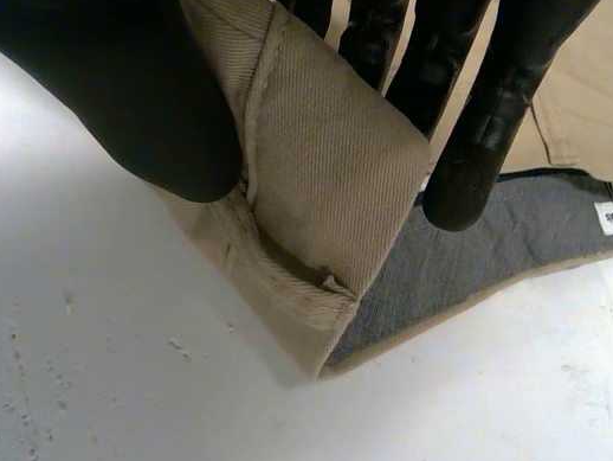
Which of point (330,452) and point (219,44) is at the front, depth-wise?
Point (219,44)
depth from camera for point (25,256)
12.1 centimetres
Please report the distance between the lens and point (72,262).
12.5 centimetres
